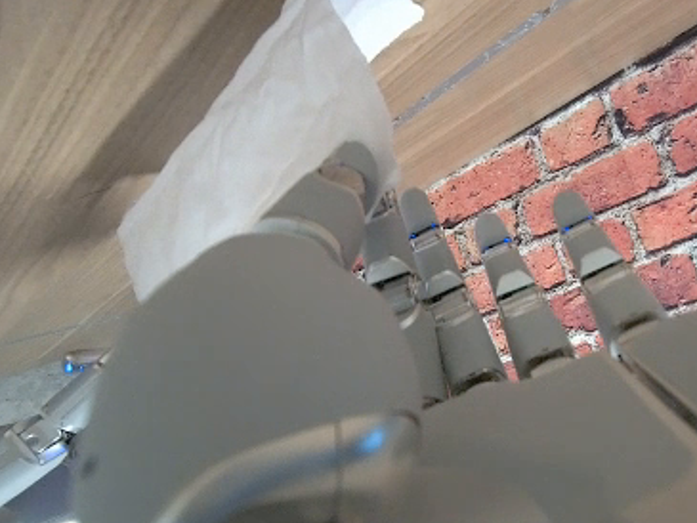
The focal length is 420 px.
Report the depth value at pixel column 67, row 323. Use inches.
=> 23.8
Which is further off, pixel column 191, row 60 or pixel column 678, row 283?
=> pixel column 678, row 283
Which is at less depth: pixel column 58, row 277 or pixel column 46, row 149?
=> pixel column 46, row 149
Quick one: depth of pixel column 90, row 102 in inches?
=> 9.2
